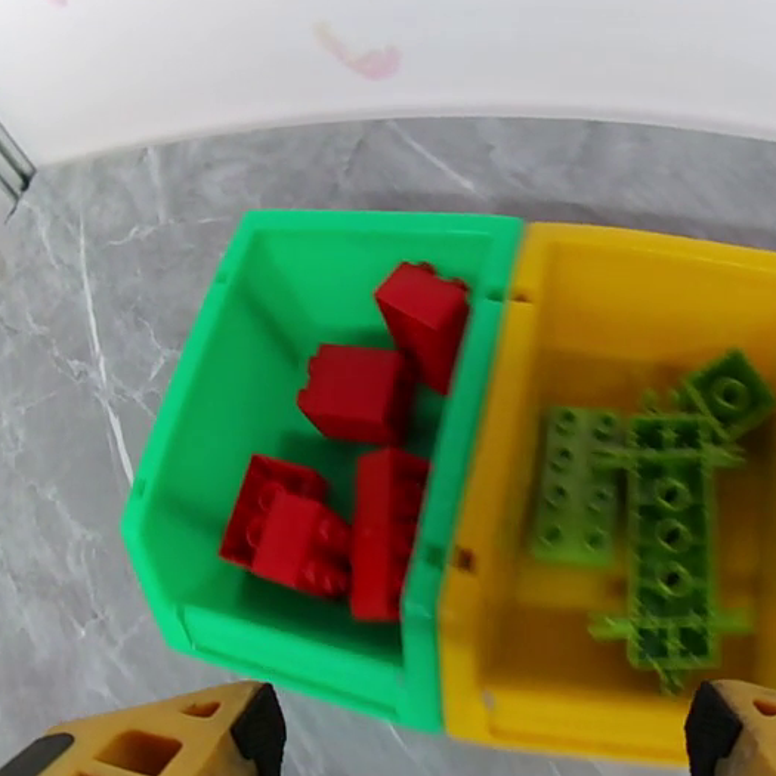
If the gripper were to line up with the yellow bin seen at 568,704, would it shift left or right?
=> right
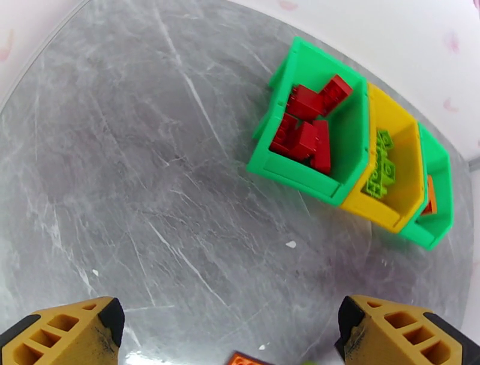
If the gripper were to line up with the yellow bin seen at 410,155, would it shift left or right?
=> right
